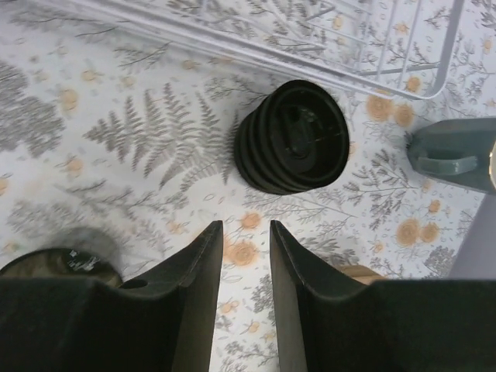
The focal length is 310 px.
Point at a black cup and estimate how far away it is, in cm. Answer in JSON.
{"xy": [291, 146], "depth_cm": 25.8}
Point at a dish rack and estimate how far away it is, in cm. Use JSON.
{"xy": [357, 46], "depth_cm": 34.3}
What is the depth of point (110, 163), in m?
0.28
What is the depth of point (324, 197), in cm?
36.5
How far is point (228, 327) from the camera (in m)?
0.36
